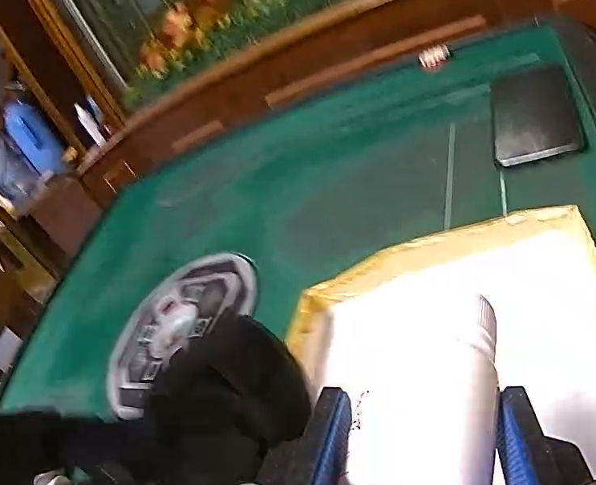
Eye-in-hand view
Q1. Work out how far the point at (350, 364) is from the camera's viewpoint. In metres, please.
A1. 0.284 metres

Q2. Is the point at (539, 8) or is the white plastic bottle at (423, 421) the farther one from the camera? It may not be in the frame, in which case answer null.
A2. the point at (539, 8)

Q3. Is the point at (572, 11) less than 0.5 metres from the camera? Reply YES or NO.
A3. NO

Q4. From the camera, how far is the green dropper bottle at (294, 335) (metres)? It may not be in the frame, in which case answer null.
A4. null

